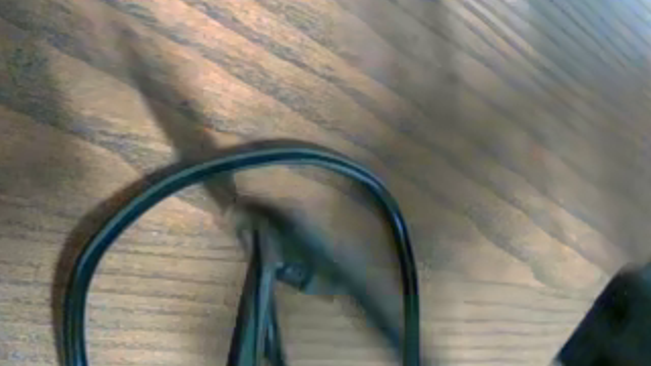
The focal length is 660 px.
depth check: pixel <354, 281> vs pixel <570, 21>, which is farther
Pixel <570, 21>

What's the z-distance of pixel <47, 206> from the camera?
127 mm

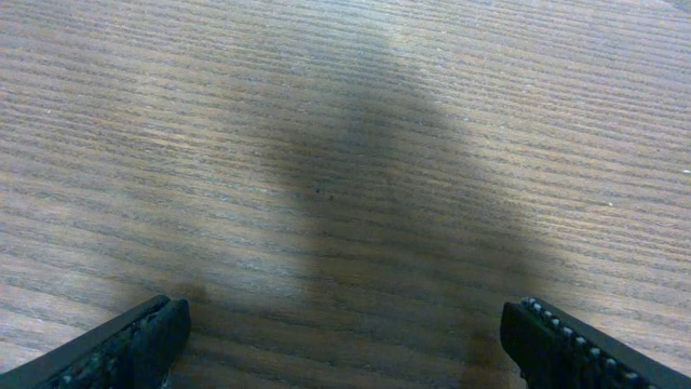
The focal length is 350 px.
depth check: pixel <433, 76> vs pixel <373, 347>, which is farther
Pixel <433, 76>

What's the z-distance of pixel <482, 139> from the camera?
129 mm

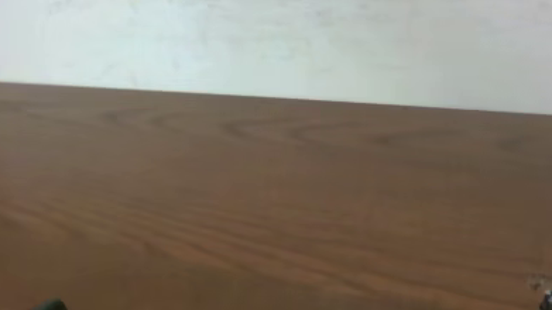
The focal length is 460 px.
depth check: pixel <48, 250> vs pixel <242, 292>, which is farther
Pixel <48, 250>

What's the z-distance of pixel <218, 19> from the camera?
646 mm

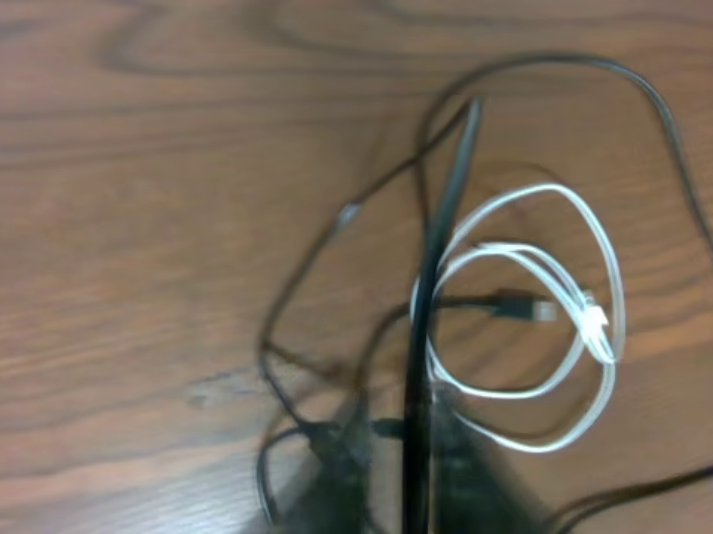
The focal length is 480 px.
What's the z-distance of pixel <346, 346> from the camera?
300 mm

